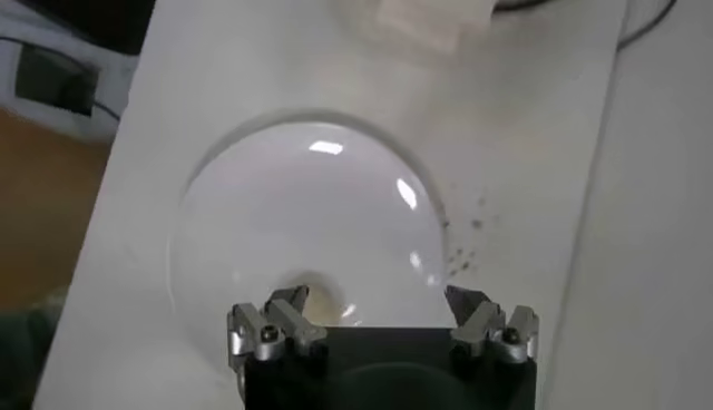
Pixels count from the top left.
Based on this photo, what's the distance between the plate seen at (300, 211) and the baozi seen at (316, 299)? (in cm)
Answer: 10.6
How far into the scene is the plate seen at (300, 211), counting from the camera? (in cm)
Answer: 43.0
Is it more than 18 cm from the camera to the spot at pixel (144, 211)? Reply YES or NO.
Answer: YES
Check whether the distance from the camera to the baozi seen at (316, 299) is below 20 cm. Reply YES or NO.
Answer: NO
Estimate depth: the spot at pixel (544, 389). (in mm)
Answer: 484
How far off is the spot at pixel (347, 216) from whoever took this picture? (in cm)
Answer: 43.9
